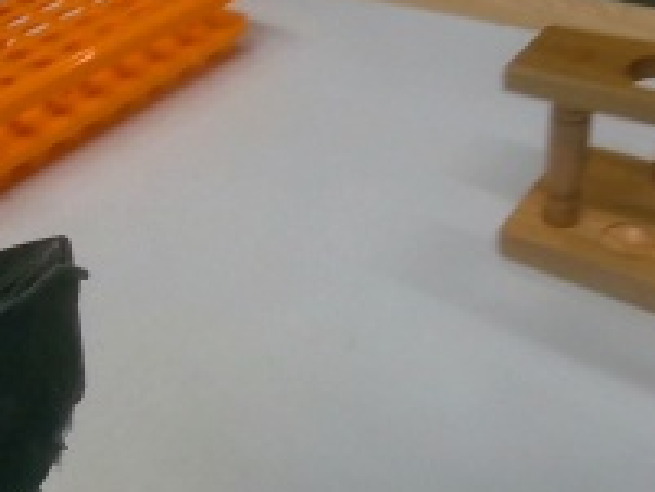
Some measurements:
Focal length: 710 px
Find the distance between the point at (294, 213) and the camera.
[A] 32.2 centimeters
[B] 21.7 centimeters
A
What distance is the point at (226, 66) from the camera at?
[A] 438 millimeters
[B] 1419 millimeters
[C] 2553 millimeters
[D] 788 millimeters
A
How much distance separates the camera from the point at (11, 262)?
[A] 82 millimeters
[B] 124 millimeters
A
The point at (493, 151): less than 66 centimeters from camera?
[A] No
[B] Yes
B
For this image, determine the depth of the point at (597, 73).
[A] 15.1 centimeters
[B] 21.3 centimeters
B
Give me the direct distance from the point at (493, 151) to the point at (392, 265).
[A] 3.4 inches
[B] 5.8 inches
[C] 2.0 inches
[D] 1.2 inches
A
